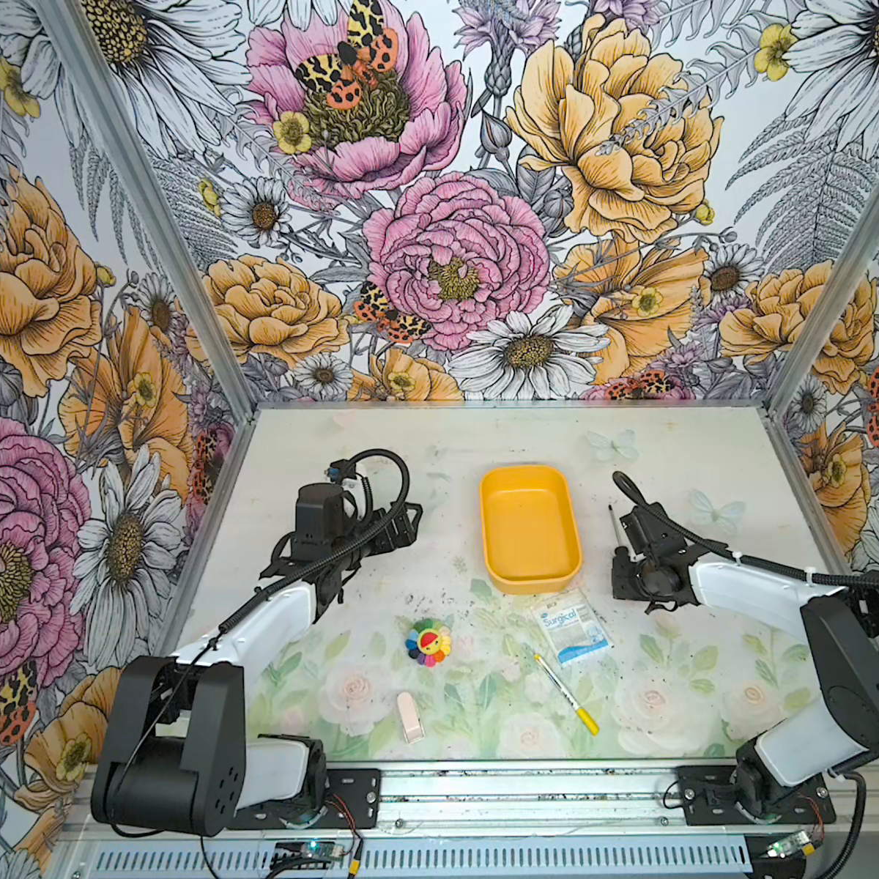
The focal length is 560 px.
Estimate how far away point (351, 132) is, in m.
0.855
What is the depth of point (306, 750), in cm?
65.8
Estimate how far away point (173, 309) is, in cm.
100.6
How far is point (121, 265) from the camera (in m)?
0.862
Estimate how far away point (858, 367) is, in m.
1.014
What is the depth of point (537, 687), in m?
0.852
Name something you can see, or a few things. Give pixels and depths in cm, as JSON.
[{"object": "blue white sachet packet", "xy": [573, 634], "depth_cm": 90.5}, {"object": "pink eraser block", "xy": [406, 705], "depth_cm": 80.5}, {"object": "small yellow-handled screwdriver", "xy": [587, 722], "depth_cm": 81.6}, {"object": "colourful round fidget toy", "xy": [428, 642], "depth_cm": 88.1}]
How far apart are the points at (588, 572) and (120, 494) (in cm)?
76.7
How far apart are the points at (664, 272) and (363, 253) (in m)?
0.552
